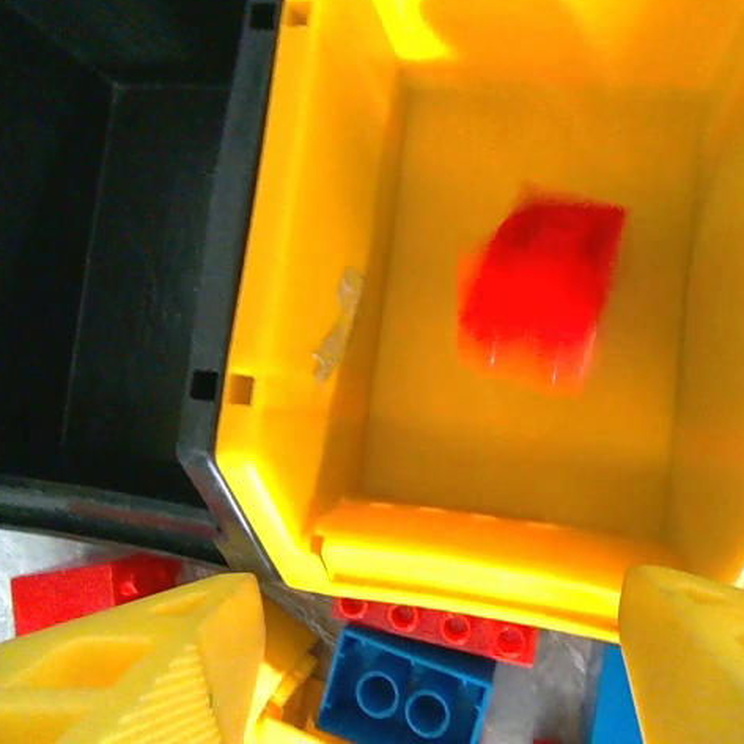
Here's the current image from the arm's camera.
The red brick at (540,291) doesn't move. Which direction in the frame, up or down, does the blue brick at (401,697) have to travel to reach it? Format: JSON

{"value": "up"}

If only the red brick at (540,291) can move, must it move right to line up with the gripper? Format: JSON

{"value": false}

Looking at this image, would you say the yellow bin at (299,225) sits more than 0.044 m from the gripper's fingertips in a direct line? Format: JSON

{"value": true}

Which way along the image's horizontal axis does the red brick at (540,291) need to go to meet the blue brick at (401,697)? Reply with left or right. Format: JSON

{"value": "left"}

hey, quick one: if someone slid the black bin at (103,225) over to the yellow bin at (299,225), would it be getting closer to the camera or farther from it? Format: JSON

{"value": "closer"}

